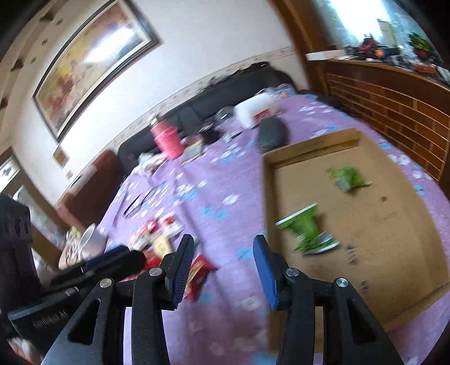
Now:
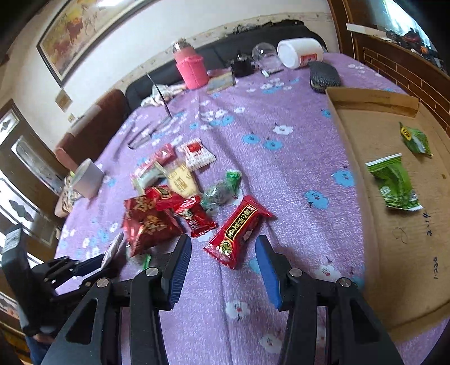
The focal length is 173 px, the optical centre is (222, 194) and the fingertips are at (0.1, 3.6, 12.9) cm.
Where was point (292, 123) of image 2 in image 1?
[238, 192]
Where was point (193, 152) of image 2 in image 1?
[169, 224]
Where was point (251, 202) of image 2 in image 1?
[202, 258]
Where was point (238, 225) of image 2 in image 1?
[193, 274]
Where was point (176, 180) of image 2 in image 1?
[158, 246]
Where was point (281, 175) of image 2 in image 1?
[224, 238]
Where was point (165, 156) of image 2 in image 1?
[151, 226]
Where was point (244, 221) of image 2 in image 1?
[196, 271]
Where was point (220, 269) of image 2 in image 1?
[185, 302]
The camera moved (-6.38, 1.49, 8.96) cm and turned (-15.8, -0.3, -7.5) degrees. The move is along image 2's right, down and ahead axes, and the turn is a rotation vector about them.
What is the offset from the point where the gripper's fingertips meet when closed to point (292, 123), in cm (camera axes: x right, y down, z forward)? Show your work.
Match in image 1: (238, 192)
Lens distortion: too large to triangulate
Depth by eye ~ 21.9 cm
Right of the camera ~ 10.0 cm
Down from the camera ~ -10.1 cm
From the fingertips = (right, down, depth) - fingertips = (10.0, -10.1, 21.9) - (0.1, 3.6, 12.9) = (9.9, -13.7, 9.0) cm
Between the fingers? no
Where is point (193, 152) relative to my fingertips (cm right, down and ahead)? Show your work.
Match in image 1: (169, 224)
Lens distortion: too large to triangulate
Depth by eye ~ 23.2 cm
Right of the camera ~ -4.0 cm
Down from the camera ~ -5.8 cm
From the fingertips = (right, down, depth) - fingertips = (-4.0, -5.8, 23.2) - (0.1, 3.6, 12.9) = (-4.1, -9.4, 10.3) cm
Between the fingers? no
